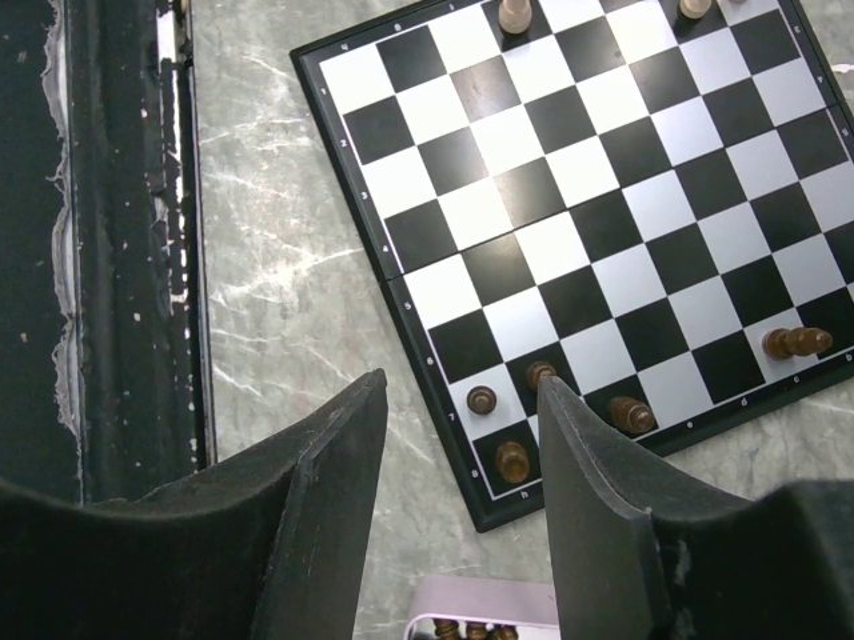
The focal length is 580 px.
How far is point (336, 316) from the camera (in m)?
0.325
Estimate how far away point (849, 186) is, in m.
0.319
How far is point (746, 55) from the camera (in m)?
0.324
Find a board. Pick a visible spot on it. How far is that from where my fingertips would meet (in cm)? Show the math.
Where the fingertips would meet: pixel (459, 390), depth ≈ 14.9 cm
Board: pixel (618, 199), depth ≈ 31.6 cm
Forward = object depth − fingertip depth = 31.6 − 14.9 = 16.7 cm
Right of the fingertips ≈ 8.0 cm
Down from the fingertips ≈ -8.3 cm
Total distance = √(forward² + right² + down²) = √(16.7² + 8.0² + (-8.3)²) = 20.3 cm
